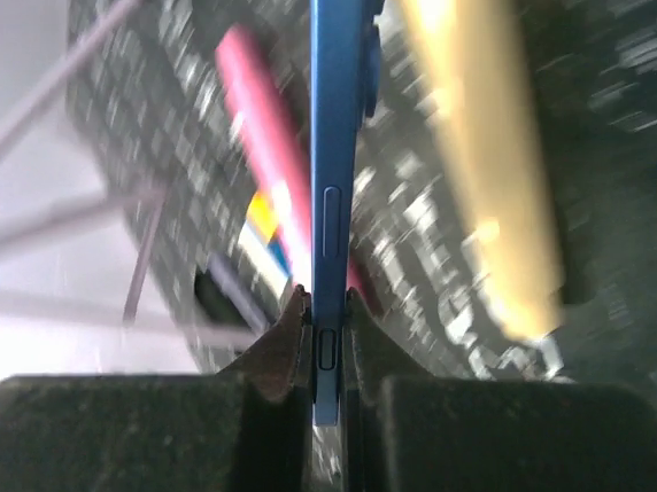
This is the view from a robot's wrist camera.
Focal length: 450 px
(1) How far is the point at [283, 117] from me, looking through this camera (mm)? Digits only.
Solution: 317
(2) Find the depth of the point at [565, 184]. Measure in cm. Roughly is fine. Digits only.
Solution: 19
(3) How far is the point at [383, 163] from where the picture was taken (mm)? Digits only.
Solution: 268
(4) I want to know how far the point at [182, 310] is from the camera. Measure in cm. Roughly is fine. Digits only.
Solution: 75
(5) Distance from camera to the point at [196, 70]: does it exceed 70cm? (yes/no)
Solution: No
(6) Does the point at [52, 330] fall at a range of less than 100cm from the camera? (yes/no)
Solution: Yes
